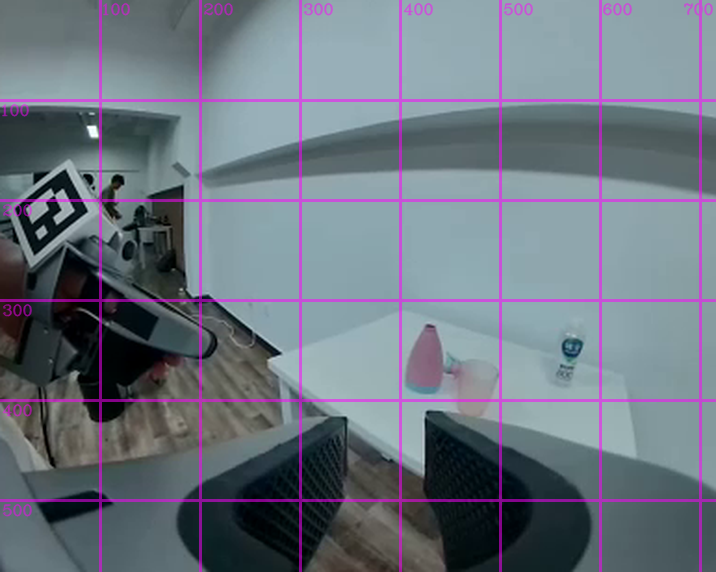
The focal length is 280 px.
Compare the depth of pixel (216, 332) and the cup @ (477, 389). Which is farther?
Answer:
pixel (216, 332)
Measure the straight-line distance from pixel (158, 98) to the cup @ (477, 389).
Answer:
3653 mm
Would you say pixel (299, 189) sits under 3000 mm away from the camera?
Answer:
yes
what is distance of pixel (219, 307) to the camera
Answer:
3035 mm
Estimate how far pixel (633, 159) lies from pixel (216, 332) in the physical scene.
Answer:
2983 mm
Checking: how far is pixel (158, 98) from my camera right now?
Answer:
2320 mm
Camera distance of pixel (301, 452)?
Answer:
85 mm
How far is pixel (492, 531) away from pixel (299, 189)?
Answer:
1764 mm
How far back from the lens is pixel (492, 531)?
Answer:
60 mm
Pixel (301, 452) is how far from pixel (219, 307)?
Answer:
3329 mm
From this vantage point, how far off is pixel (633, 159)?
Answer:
531 mm
